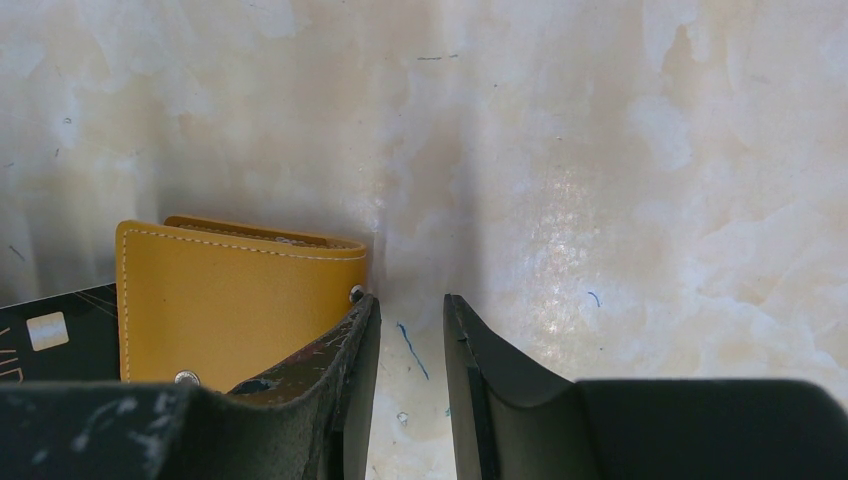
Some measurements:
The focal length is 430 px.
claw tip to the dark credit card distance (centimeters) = 11.4
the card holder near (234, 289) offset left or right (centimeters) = 5.5 left
